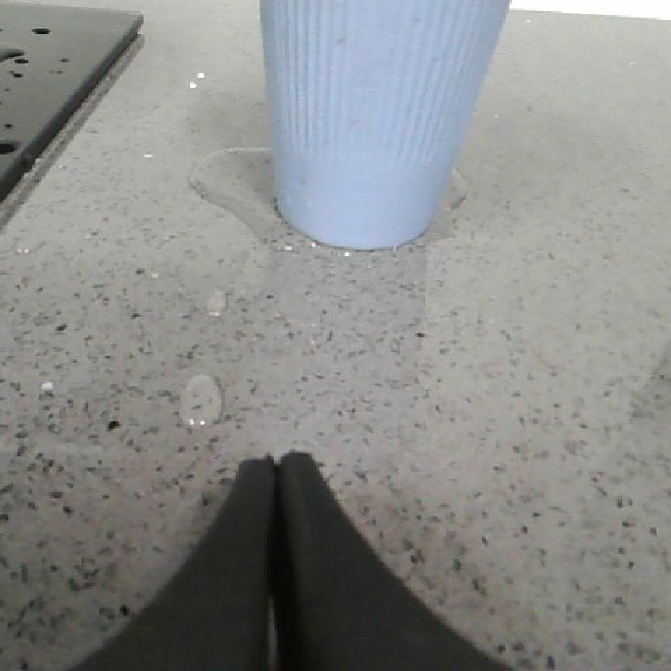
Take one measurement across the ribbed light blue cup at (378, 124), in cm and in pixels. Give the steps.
True span ≈ 6.1 cm
Edge pixels: (271, 124), (467, 124)
Span in the image = 467 − 271 = 196 px
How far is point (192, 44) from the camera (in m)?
0.405
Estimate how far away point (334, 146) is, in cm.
20.6
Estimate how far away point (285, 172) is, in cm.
23.2
